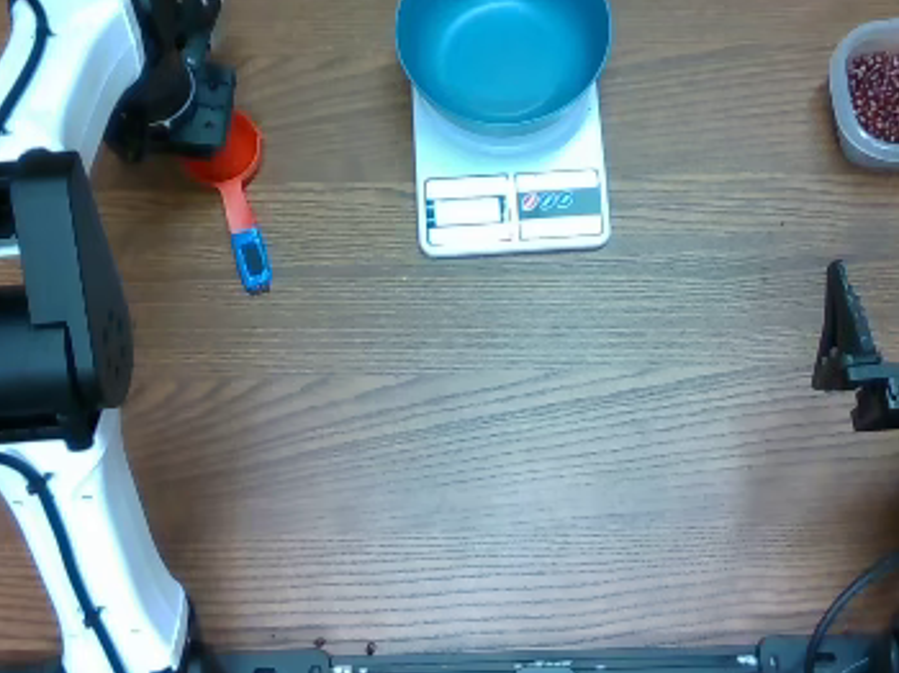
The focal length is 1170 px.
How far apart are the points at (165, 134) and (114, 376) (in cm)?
33.6
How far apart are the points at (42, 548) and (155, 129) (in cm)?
33.8
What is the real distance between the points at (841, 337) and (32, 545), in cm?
46.8
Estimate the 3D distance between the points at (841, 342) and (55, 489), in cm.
44.7
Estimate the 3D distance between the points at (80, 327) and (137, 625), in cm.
21.2
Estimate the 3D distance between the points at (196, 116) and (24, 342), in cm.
36.1
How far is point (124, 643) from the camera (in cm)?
64.6
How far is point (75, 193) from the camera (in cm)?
51.9
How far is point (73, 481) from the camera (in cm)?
57.1
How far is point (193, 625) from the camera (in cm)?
71.5
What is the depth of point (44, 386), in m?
0.530
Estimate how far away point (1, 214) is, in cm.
54.8
